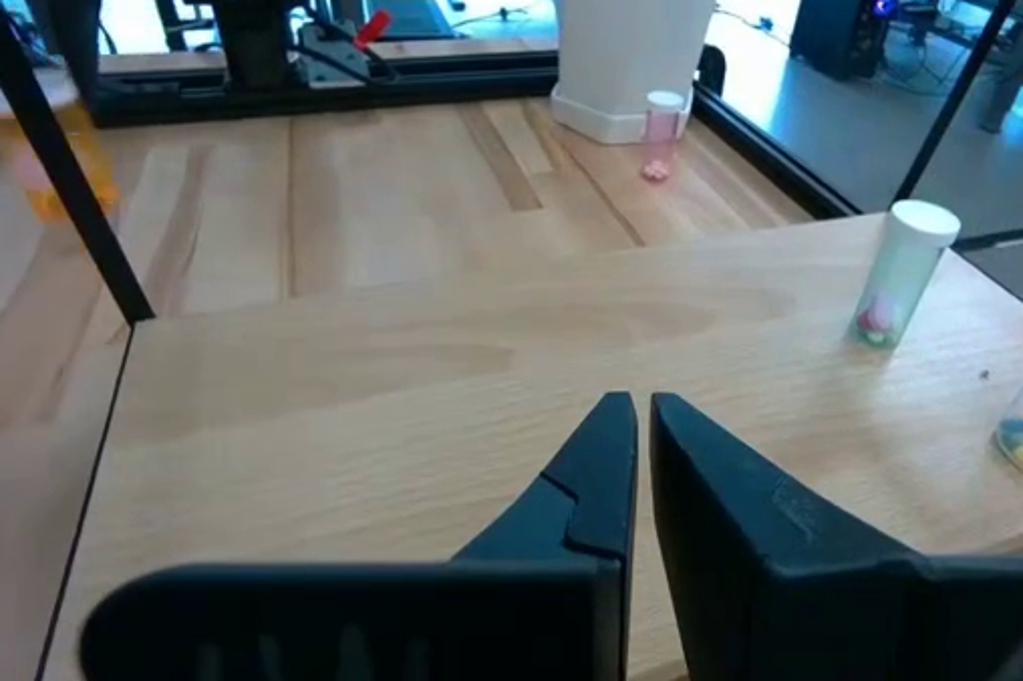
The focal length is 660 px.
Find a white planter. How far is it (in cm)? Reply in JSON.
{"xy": [633, 47], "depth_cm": 49.7}
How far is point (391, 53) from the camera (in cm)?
65.9
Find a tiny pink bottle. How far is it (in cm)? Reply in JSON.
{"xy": [659, 133], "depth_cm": 48.4}
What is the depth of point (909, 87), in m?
3.23
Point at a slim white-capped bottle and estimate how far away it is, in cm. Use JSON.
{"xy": [901, 273], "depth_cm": 27.1}
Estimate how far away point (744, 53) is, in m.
3.44
